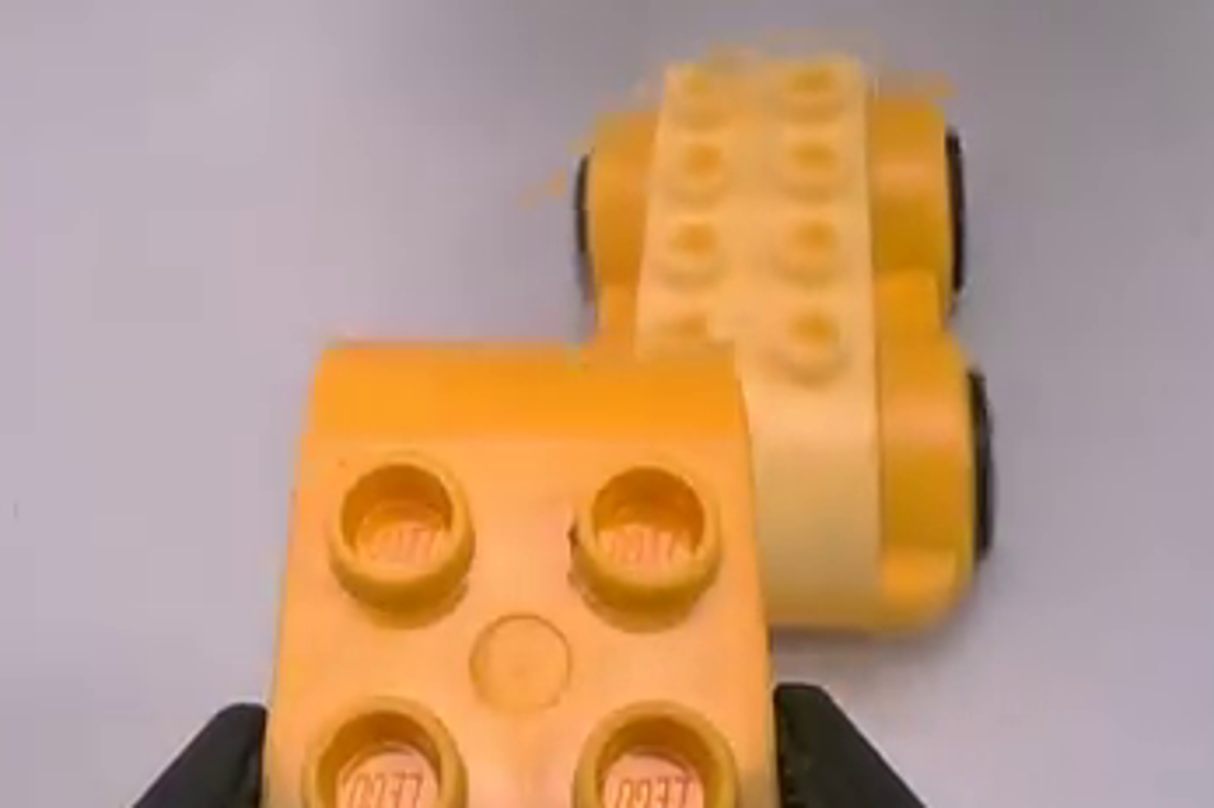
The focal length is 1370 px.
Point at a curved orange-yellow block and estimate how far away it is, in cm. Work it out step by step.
Location: (523, 655)
Edge pixels: (271, 725), (771, 725)
Size in the image = 771 - 271 = 500 px
Real size ~ 3.1 cm
Depth = focal length * real size / size in the image = 1370 * 3.1 / 500 = 8.5 cm
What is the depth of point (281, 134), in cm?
29.0
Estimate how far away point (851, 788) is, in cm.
7.6
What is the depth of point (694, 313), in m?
0.185
